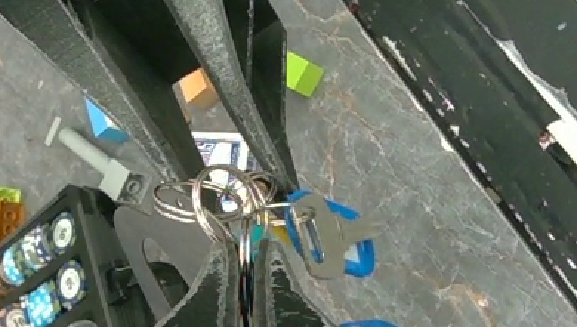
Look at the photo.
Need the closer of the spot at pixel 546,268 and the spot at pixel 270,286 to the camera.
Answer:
The spot at pixel 270,286.
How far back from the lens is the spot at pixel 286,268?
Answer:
12.4 cm.
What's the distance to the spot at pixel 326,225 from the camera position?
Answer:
18.4 cm.
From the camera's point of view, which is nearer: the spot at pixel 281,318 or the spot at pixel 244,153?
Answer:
The spot at pixel 281,318.
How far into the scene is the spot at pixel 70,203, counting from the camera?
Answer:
57.5 cm.
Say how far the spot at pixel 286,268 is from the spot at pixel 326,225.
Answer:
6.1 cm.
